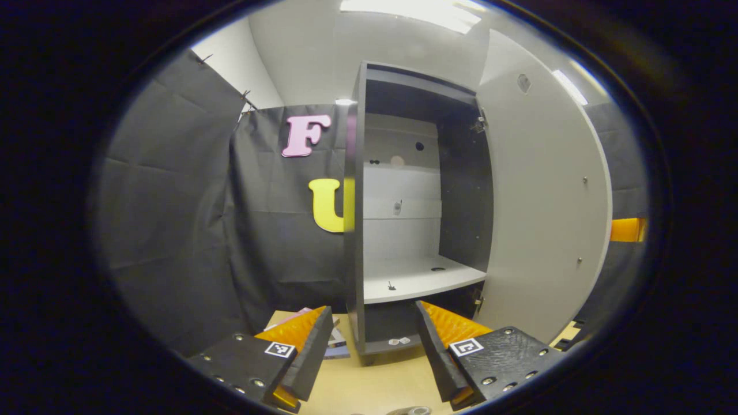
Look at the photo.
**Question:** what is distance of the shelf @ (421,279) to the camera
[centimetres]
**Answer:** 22.7 centimetres.

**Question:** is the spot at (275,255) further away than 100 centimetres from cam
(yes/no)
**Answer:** No.

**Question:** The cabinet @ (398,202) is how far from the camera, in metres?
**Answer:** 0.341 metres.

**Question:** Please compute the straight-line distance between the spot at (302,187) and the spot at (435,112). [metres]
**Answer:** 0.409 metres.

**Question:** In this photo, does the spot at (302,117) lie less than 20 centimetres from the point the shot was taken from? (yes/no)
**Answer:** No.

